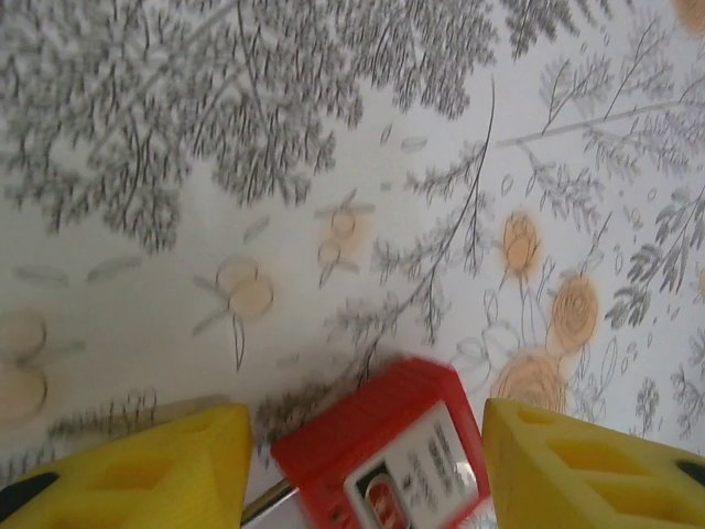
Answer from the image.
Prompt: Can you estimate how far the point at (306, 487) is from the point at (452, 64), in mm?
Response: ~123 mm

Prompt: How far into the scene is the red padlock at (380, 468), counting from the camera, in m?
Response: ~0.09 m

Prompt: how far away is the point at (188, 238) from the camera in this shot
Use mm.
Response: ~94 mm

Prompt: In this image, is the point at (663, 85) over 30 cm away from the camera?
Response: no

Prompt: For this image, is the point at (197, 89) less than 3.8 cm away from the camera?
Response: no

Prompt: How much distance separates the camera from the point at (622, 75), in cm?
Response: ~18 cm

